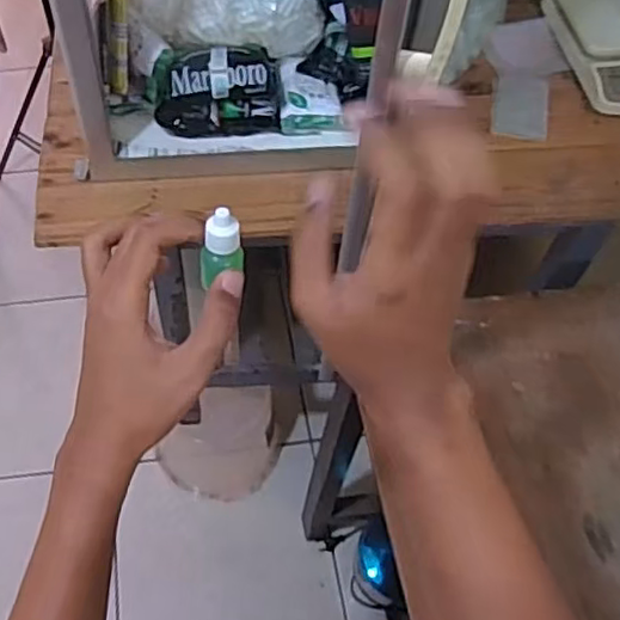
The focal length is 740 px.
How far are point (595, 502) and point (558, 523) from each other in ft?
0.131

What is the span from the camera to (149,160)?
770 mm

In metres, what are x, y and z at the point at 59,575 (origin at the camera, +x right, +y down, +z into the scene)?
(-0.129, 0.132, 0.379)

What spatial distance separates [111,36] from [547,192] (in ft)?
1.574

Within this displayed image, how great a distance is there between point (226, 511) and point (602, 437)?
32.03 inches

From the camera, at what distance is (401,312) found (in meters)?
0.343

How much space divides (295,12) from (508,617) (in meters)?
0.611

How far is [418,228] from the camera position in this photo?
0.317m

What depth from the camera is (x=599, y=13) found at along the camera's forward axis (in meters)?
0.910

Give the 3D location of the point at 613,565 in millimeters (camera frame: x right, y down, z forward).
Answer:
(259, 218, 728)

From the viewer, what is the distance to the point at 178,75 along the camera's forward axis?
0.728 metres

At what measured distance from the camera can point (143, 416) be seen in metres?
0.387

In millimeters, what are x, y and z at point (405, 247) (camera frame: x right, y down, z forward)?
(38, -28, 319)

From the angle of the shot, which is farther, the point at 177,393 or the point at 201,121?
the point at 201,121

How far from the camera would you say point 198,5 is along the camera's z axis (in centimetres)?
73.7

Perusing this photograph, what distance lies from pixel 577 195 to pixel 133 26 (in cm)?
49.8

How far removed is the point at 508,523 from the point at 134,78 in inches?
22.43

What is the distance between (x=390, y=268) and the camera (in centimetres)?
32.4

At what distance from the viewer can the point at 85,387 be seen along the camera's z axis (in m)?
0.398
